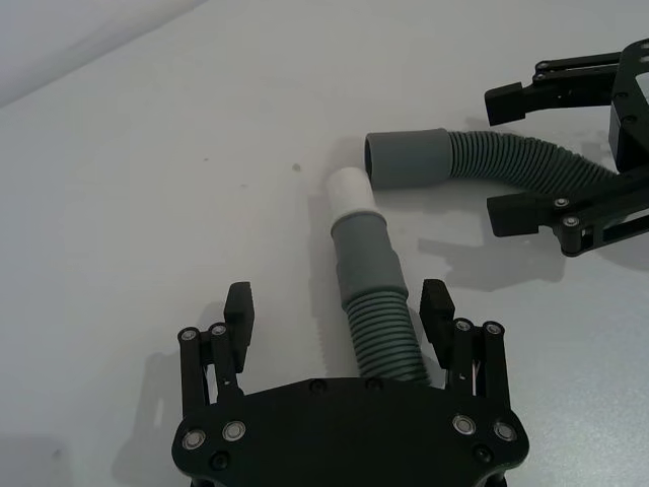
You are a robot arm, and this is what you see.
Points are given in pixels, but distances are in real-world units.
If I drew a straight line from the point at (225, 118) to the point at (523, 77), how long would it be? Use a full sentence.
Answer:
The straight-line distance between the point at (225, 118) and the point at (523, 77) is 20.2 cm.
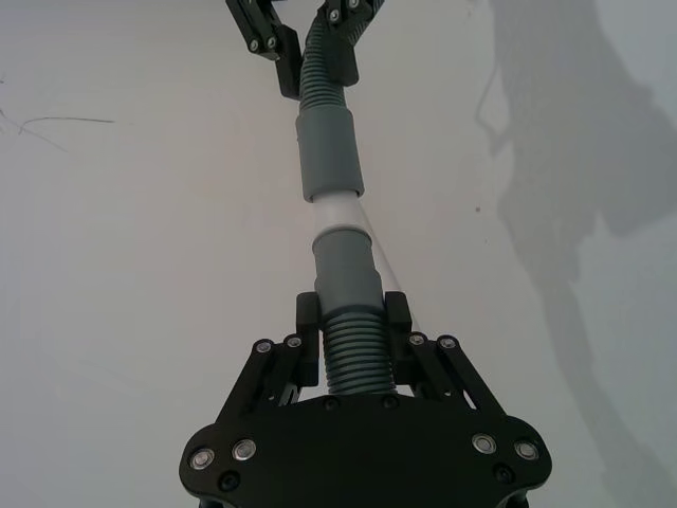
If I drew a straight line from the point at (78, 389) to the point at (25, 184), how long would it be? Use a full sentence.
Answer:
The straight-line distance between the point at (78, 389) and the point at (25, 184) is 21.9 cm.
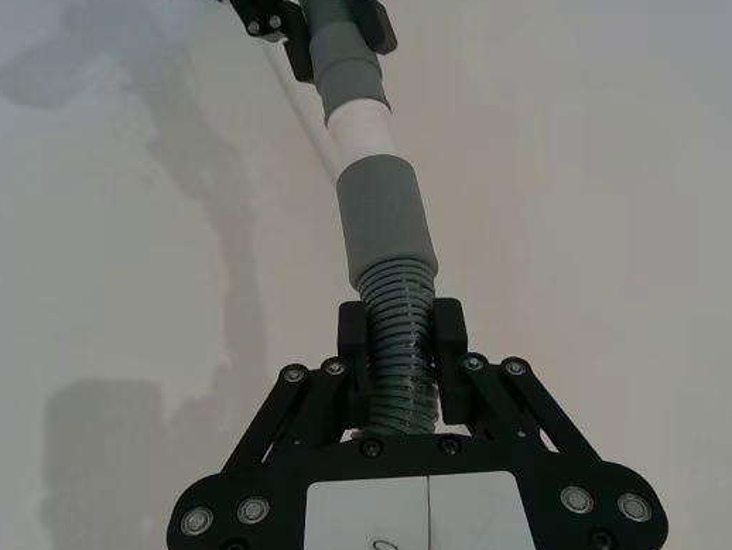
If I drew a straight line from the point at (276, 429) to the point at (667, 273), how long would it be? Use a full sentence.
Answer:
The straight-line distance between the point at (276, 429) and the point at (667, 273) is 35.1 cm.
